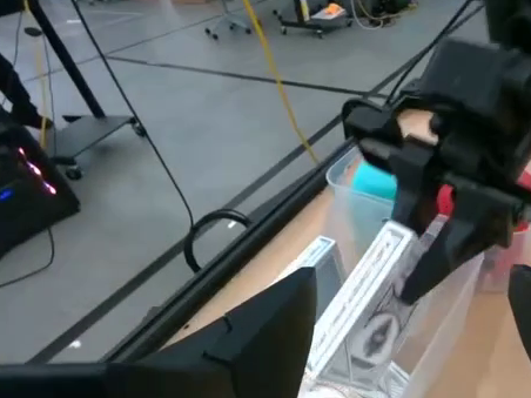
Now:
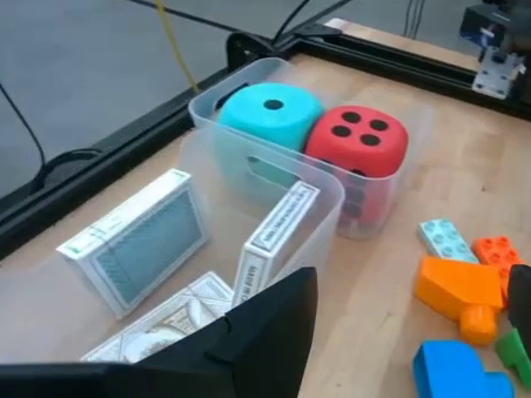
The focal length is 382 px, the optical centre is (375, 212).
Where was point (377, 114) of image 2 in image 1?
hidden
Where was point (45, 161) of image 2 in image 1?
[193, 222]
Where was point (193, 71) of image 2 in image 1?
[303, 130]
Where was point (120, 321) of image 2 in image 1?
hidden
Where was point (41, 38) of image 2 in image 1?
[188, 121]
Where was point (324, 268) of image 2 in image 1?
[462, 324]
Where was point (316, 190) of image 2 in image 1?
hidden
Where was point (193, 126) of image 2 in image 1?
[324, 190]
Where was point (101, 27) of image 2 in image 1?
[230, 105]
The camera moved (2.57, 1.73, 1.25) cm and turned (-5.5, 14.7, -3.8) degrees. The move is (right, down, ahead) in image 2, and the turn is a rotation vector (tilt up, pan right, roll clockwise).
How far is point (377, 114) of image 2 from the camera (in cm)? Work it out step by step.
Same point in image 1: hidden, so can't triangulate
Depth by eye ≈ 34.4 cm
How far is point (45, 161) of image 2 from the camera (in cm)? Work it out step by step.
Same point in image 1: (193, 222)
Lens distortion: small
With the camera's turn undone = (193, 222) rotated by (5.5, -14.7, 3.8) degrees = (52, 166)
Shift in x = 52 - 45 = 7 px, too small to triangulate
Depth by eye ≈ 156.5 cm
